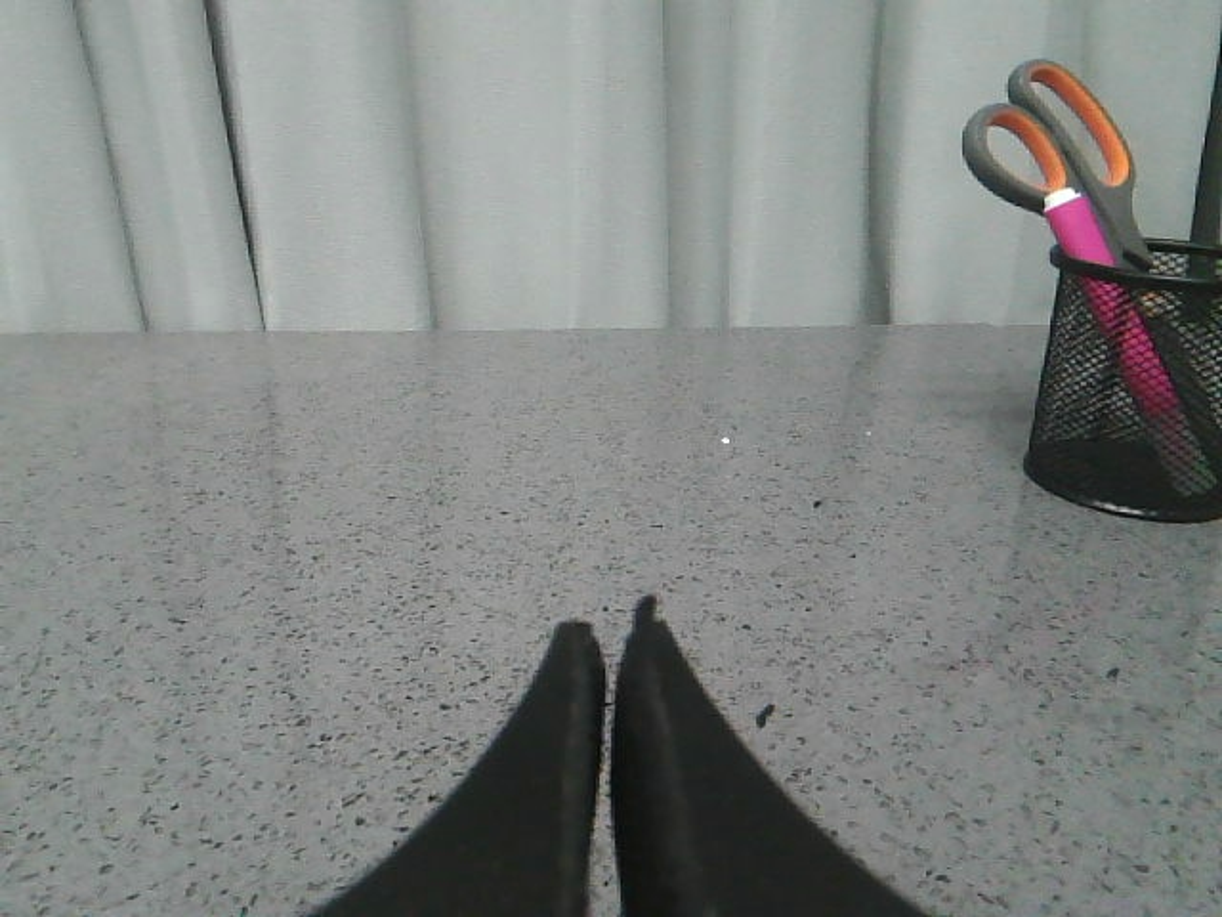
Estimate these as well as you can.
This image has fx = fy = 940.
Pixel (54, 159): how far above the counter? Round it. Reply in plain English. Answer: Relative to the counter, the height of pixel (54, 159) is 11 cm.
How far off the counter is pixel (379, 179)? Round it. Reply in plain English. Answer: Measured up from the counter, pixel (379, 179) is at 10 cm.
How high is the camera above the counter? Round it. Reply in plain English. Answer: The lens's height over the counter is 17 cm.
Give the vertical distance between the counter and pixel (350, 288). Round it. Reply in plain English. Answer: Relative to the counter, the height of pixel (350, 288) is 3 cm.
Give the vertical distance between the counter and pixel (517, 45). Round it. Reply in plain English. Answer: Relative to the counter, the height of pixel (517, 45) is 17 cm.
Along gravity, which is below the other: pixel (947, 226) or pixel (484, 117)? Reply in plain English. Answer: Of pixel (947, 226) and pixel (484, 117), pixel (947, 226) is lower.
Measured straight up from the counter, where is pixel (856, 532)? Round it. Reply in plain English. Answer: Relative to the counter, the height of pixel (856, 532) is 0 cm.
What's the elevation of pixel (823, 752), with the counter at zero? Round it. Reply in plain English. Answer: Pixel (823, 752) is 0 cm above the counter.
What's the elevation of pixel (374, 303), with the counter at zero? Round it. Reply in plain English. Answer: Relative to the counter, the height of pixel (374, 303) is 2 cm.
